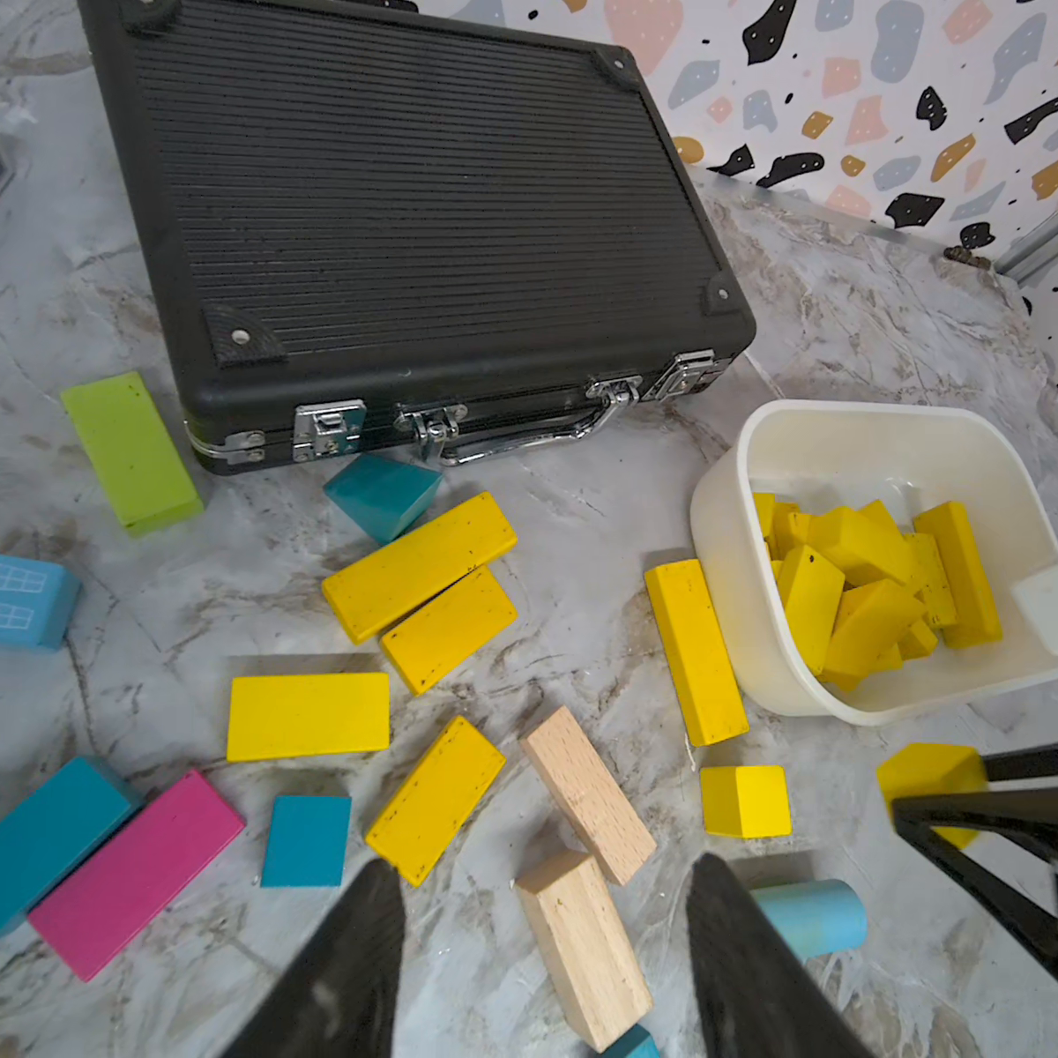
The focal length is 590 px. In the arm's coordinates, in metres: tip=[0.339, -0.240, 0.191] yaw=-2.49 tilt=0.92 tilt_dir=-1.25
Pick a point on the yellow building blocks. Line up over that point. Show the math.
Yellow building blocks: pixel (876, 587)
Where the gripper would land: (387, 839)
Offset right in the image ≈ 0.240 m
Offset up in the image ≈ 0.114 m
Image right, in the arm's axes = (cos(yaw), sin(yaw)) = (cos(-2.49), sin(-2.49)) = (-0.795, -0.606)
Image up, in the arm's axes = (-sin(yaw), cos(yaw)) = (0.606, -0.795)
Move = offset right × image right + offset up × image up = 0.240 × (-0.795, -0.606) + 0.114 × (0.606, -0.795) = (-0.122, -0.236) m
Goal = tip + move = (0.339, -0.240) + (-0.122, -0.236) = (0.217, -0.476) m
Length of the move = √((-0.122)² + (-0.236)²) = 0.266 m
Lined up to begin with (within 0.02 m)? 0.266 ≥ 0.02, so no
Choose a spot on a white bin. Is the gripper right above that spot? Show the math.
White bin: pixel (719, 567)
Where the gripper would land: (387, 839)
Offset right in the image ≈ 0.158 m
Offset up in the image ≈ 0.121 m
Image right, in the arm's axes = (cos(yaw), sin(yaw)) = (cos(-2.49), sin(-2.49)) = (-0.795, -0.606)
Image up, in the arm's axes = (-sin(yaw), cos(yaw)) = (0.606, -0.795)
Move = offset right × image right + offset up × image up = 0.158 × (-0.795, -0.606) + 0.121 × (0.606, -0.795) = (-0.052, -0.192) m
Goal = tip + move = (0.339, -0.240) + (-0.052, -0.192) = (0.287, -0.432) m
Length of the move = √((-0.052)² + (-0.192)²) = 0.199 m
Lined up (within 0.02 m)? 0.199 ≥ 0.02, so no
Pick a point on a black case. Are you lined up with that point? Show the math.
Black case: pixel (409, 219)
Where the gripper would land: (387, 839)
Offset right in the image ≈ -0.023 m, ignoring height (the point only appears right of the landing spot because of the viewpoint)
Offset up in the image ≈ 0.245 m
Image right, in the arm's axes = (cos(yaw), sin(yaw)) = (cos(-2.49), sin(-2.49)) = (-0.795, -0.606)
Image up, in the arm's axes = (-sin(yaw), cos(yaw)) = (0.606, -0.795)
Move = offset right × image right + offset up × image up = -0.023 × (-0.795, -0.606) + 0.245 × (0.606, -0.795) = (0.167, -0.181) m
Goal = tip + move = (0.339, -0.240) + (0.167, -0.181) = (0.506, -0.421) m
Length of the move = √(0.167² + (-0.181)²) = 0.246 m
Lined up (within 0.02 m)? 0.246 ≥ 0.02, so no
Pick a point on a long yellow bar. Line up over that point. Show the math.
Long yellow bar: pixel (696, 651)
Where the gripper would land: (387, 839)
Offset right in the image ≈ 0.152 m
Offset up in the image ≈ 0.083 m
Image right, in the arm's axes = (cos(yaw), sin(yaw)) = (cos(-2.49), sin(-2.49)) = (-0.795, -0.606)
Image up, in the arm's axes = (-sin(yaw), cos(yaw)) = (0.606, -0.795)
Move = offset right × image right + offset up × image up = 0.152 × (-0.795, -0.606) + 0.083 × (0.606, -0.795) = (-0.071, -0.158) m
Goal = tip + move = (0.339, -0.240) + (-0.071, -0.158) = (0.268, -0.398) m
Length of the move = √((-0.071)² + (-0.158)²) = 0.173 m
Lined up to begin with (within 0.02 m)? 0.173 ≥ 0.02, so no
